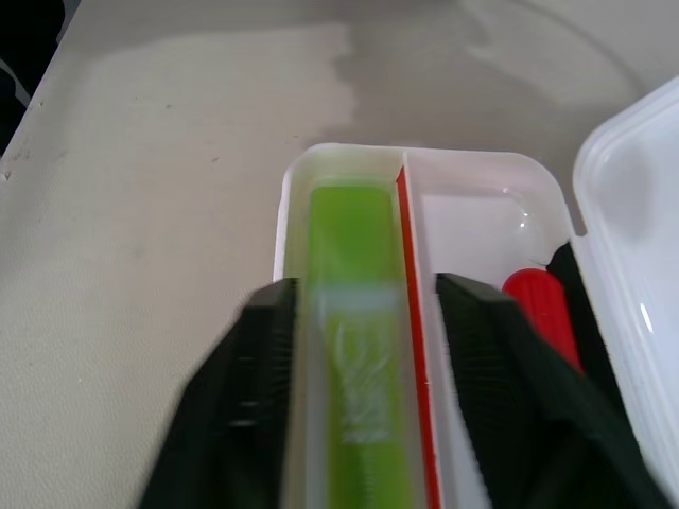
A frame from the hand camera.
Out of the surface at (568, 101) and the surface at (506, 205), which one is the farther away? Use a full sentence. Of the surface at (568, 101) and the surface at (506, 205), the one with the larger depth is the surface at (568, 101).
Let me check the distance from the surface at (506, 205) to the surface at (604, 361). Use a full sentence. The surface at (506, 205) and the surface at (604, 361) are 2.4 in apart.
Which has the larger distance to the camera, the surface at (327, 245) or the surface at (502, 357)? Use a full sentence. Between the surface at (327, 245) and the surface at (502, 357), the object deeper in the scene is the surface at (327, 245).
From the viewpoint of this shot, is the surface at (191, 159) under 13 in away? Yes.
